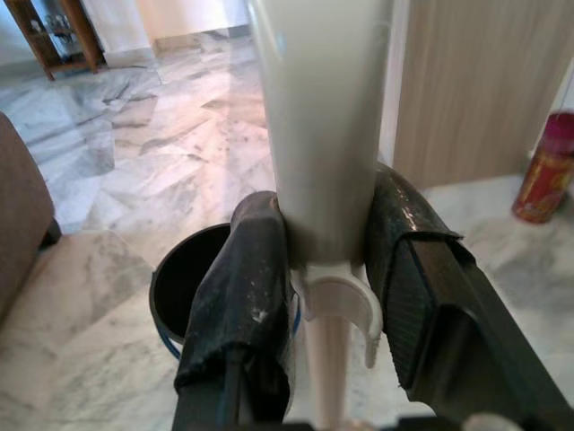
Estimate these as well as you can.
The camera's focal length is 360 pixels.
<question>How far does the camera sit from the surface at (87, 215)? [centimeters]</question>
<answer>129.5 centimeters</answer>
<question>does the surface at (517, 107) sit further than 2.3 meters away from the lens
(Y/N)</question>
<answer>N</answer>
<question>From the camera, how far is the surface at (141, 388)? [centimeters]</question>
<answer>82.8 centimeters</answer>
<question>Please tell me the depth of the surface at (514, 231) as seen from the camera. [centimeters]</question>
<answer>100.1 centimeters</answer>
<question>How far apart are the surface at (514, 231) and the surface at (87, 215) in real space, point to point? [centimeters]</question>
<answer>137.8 centimeters</answer>
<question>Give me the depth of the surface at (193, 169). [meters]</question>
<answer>1.412 meters</answer>
